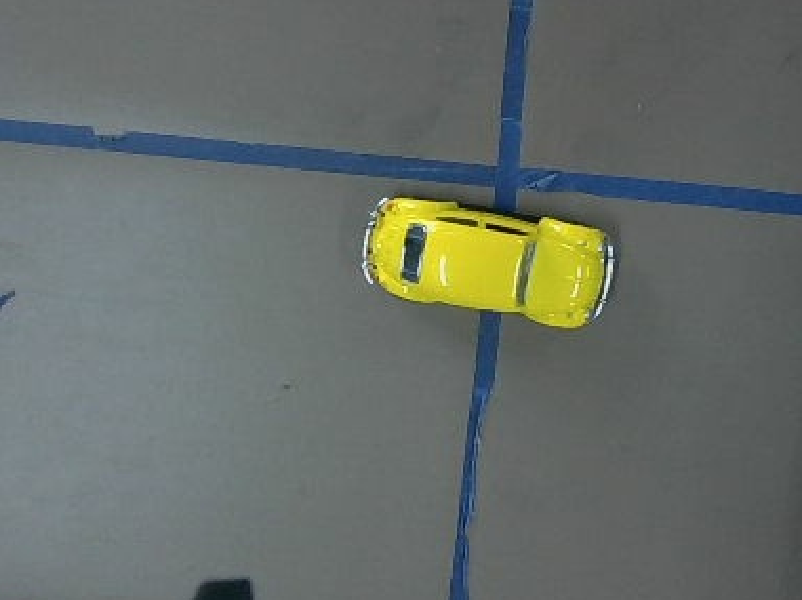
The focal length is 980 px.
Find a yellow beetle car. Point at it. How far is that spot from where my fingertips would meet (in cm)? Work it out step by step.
Where the fingertips would meet: pixel (545, 594), depth ≈ 16.0 cm
Yellow beetle car: pixel (430, 251), depth ≈ 43.0 cm
Forward = object depth − fingertip depth = 43.0 − 16.0 = 27.0 cm
Right of the fingertips ≈ -3.1 cm
Down from the fingertips ≈ -5.4 cm
Distance = √(forward² + right² + down²) = √(27.0² + (-3.1)² + (-5.4)²) = 27.7 cm
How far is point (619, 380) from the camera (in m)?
0.471
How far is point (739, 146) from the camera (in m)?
0.456
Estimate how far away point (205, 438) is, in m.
0.472
